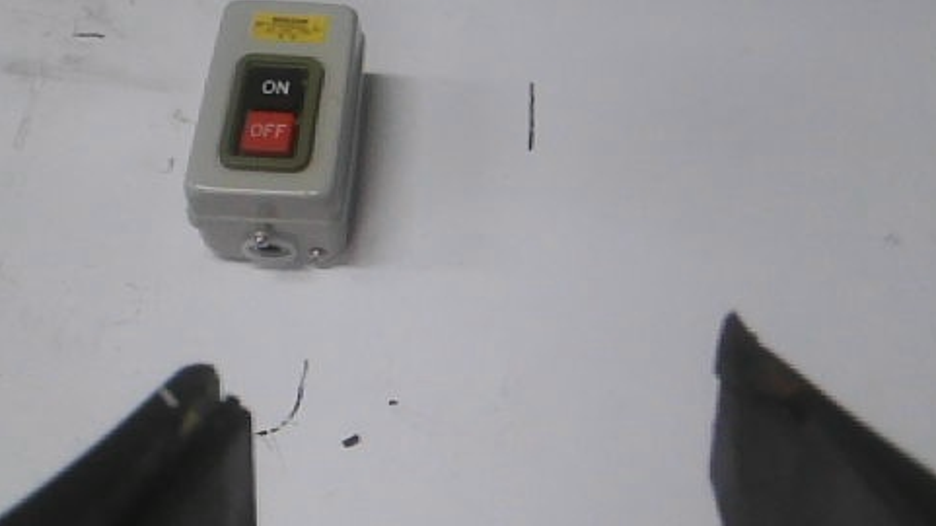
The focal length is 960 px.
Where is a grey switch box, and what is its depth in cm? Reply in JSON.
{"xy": [275, 149], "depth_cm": 34.8}
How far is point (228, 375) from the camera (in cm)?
35.6
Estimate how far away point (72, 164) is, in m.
0.405
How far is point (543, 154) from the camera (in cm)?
41.5
